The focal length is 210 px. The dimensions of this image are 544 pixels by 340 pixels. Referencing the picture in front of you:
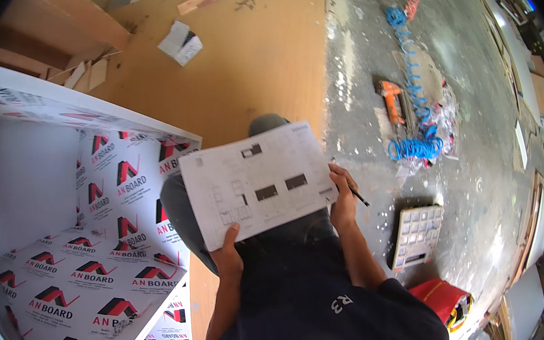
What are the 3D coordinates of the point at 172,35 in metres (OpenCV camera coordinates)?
(-0.381, -0.530, 0.599)

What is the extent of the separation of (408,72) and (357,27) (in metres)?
0.33

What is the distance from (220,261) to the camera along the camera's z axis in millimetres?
375

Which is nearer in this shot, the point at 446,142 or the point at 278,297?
the point at 278,297

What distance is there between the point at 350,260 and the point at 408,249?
0.58 m

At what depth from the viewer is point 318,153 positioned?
458 mm

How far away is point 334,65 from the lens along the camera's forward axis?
770mm

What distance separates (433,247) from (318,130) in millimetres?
821

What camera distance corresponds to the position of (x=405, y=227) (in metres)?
0.72

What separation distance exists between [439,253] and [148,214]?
4.683 ft

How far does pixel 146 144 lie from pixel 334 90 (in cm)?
76.2

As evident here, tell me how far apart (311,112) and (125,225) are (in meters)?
0.85

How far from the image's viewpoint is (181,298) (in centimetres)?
67.1

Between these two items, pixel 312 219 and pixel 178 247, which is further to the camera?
pixel 178 247

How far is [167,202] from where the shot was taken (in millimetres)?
535

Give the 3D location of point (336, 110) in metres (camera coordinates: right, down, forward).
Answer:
(0.263, -0.242, 0.777)

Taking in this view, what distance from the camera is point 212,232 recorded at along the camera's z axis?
38.8 cm

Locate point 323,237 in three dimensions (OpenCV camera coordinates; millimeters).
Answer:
(117, 151, 437)

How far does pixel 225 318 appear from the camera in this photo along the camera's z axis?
0.35 metres

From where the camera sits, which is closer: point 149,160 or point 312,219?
point 312,219

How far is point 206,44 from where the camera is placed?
693 mm

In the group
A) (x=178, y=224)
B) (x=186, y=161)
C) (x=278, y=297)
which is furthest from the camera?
(x=178, y=224)

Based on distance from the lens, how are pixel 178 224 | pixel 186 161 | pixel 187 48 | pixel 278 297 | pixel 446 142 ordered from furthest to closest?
pixel 446 142
pixel 187 48
pixel 178 224
pixel 186 161
pixel 278 297
